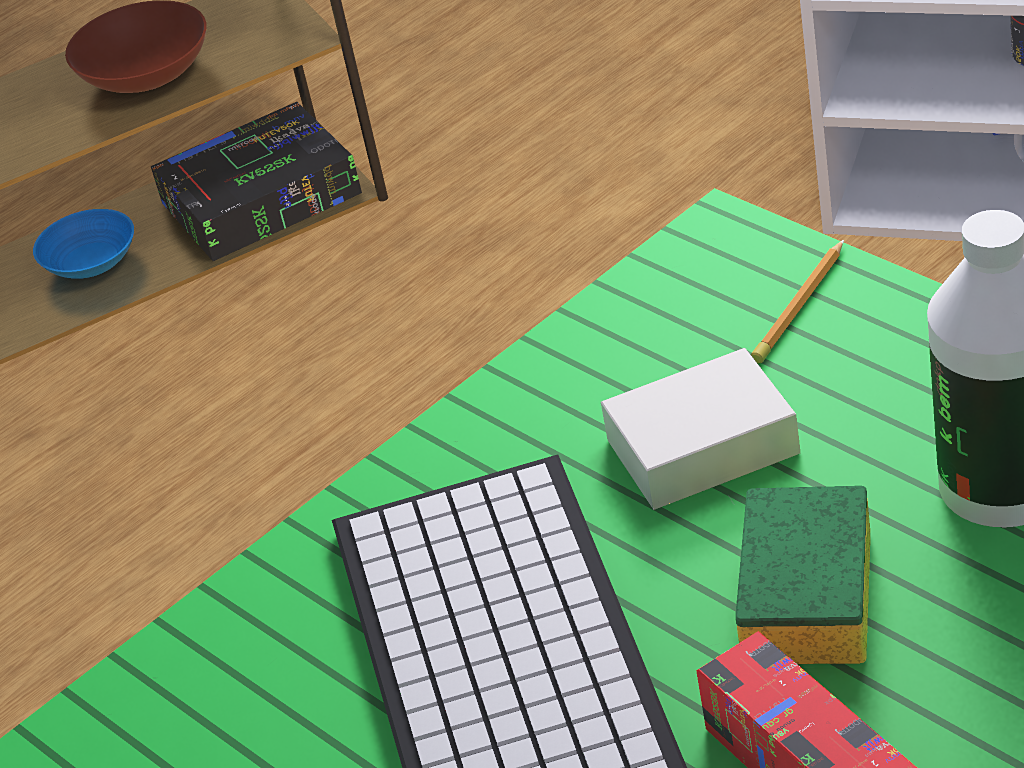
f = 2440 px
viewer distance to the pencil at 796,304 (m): 1.42
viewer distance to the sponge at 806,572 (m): 1.21
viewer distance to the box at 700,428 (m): 1.32
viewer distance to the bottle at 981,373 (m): 1.20
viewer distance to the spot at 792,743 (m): 1.12
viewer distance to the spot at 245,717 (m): 1.25
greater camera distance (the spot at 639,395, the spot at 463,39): spot at 463,39
